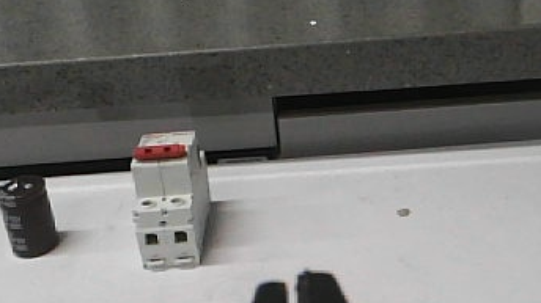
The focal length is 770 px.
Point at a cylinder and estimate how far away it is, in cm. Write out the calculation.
Position in the image: (22, 198)
Edge pixels: (17, 178), (38, 254)
Apparent size = sqrt((38 - 17)^2 + (254 - 178)^2) = 79 px
Real size ≈ 5.0 cm
Distance from the camera = focal length * real size / apparent size = 770 * 5.0 / 79 = 48.7 cm
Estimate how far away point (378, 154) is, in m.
0.589
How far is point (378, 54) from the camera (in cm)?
54.1
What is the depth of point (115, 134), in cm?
58.5
